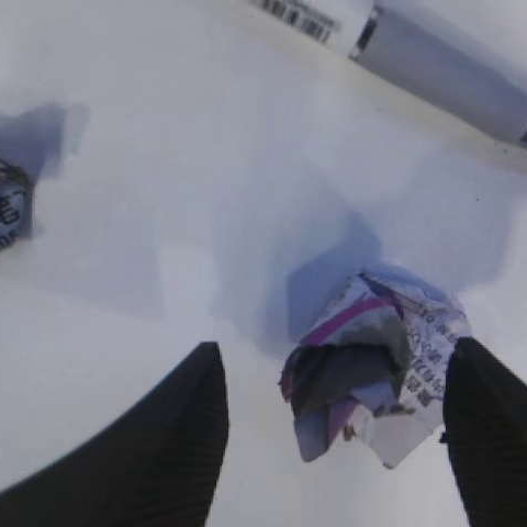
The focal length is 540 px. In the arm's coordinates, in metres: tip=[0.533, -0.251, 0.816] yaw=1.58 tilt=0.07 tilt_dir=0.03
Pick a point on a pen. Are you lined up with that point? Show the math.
Pen: at (457, 82)
Going straight down, the gripper lands at: (333, 355)
Gap right in the picture ≈ 0.026 m
Gap up in the picture ≈ 0.057 m
Picture right, in the arm's axes = (cos(yaw), sin(yaw)) = (cos(1.58), sin(1.58)) = (-0.009, 1.000)
Picture up, in the arm's axes = (-sin(yaw), cos(yaw)) = (-1.000, -0.009)
Move = gap right * picture right + gap up * picture up = 0.026 * (-0.009, 1.000) + 0.057 * (-1.000, -0.009) = (-0.057, 0.025) m
New position = tip + move = (0.533, -0.251) + (-0.057, 0.025) = (0.476, -0.226) m
Distance to move = sqrt((-0.057)^2 + 0.025^2) = 0.062 m
Lined up (within 0.02 m)? 0.062 >= 0.02, so no
